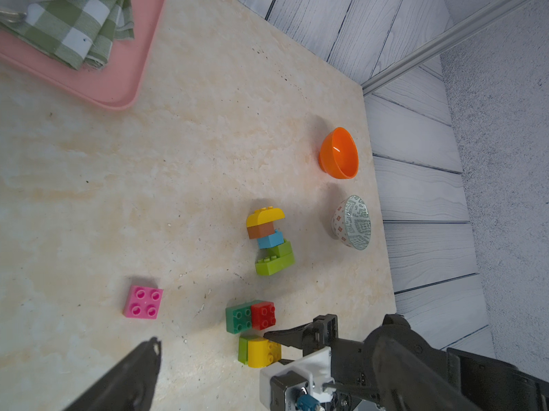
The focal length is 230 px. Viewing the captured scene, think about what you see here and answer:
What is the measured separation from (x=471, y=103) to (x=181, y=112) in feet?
2.51

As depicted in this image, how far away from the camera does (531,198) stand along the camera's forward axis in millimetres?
574

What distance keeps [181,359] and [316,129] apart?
1.654 ft

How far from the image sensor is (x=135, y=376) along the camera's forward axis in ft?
0.23

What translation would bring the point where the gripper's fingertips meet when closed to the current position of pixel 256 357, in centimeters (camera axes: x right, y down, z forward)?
(-2.1, 14.3, 21.6)

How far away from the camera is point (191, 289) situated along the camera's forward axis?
0.30 metres

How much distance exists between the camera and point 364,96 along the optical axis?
0.80 meters

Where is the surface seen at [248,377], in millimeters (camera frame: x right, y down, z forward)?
(-40, 245, 334)

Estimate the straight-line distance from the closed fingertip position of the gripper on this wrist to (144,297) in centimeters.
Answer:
20.7

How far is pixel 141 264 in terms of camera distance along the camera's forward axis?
0.26 m

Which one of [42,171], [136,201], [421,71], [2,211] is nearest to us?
[2,211]

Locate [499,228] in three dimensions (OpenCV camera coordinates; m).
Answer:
(0.563, 0.056, 0.609)

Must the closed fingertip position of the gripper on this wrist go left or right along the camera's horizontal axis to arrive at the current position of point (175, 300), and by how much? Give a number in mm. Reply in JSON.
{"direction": "left", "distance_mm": 122}

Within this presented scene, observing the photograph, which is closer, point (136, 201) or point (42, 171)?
point (42, 171)

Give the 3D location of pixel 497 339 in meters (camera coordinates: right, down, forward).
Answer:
(0.552, 0.313, 0.586)

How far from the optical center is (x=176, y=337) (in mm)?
275

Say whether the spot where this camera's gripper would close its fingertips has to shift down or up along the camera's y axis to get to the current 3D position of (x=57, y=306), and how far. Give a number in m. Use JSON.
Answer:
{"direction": "down", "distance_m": 0.036}

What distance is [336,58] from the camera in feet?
2.16

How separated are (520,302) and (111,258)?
0.84m

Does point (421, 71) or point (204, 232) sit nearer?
point (204, 232)

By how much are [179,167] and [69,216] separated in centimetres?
13.5

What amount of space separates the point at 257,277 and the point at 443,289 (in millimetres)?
595

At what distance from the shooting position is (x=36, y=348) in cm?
19.2

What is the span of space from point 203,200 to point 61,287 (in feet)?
0.59

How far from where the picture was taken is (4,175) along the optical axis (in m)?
0.20

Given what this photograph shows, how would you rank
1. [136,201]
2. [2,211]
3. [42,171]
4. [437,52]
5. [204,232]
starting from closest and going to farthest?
1. [2,211]
2. [42,171]
3. [136,201]
4. [204,232]
5. [437,52]

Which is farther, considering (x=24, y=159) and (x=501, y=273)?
(x=501, y=273)
